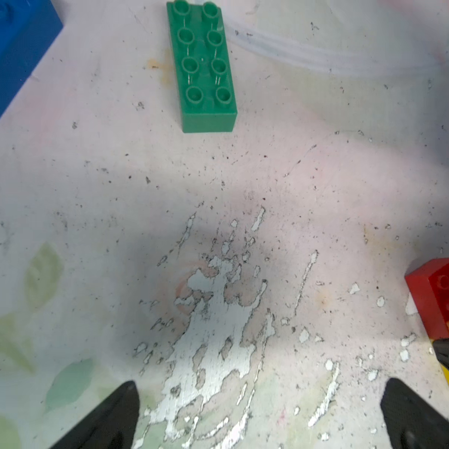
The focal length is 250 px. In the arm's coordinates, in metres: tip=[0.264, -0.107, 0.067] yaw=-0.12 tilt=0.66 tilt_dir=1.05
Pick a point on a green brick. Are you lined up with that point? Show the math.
Green brick: pixel (207, 103)
Where the gripper would land if lowered straight down: (232, 343)
Error right in the image ≈ -0.020 m
Error up in the image ≈ 0.127 m
Image right, in the arm's axes = (cos(yaw), sin(yaw)) = (cos(-0.12), sin(-0.12)) = (0.993, -0.120)
Image up, in the arm's axes = (-sin(yaw), cos(yaw)) = (0.120, 0.993)
Move = error right · image right + error up · image up = -0.020 · (0.993, -0.120) + 0.127 · (0.120, 0.993) = (-0.005, 0.129) m
New position = tip + move = (0.264, -0.107) + (-0.005, 0.129) = (0.259, 0.022) m
Length of the move = √((-0.005)² + 0.129²) = 0.129 m
Lined up (within 0.02 m)? 0.129 ≥ 0.02, so no
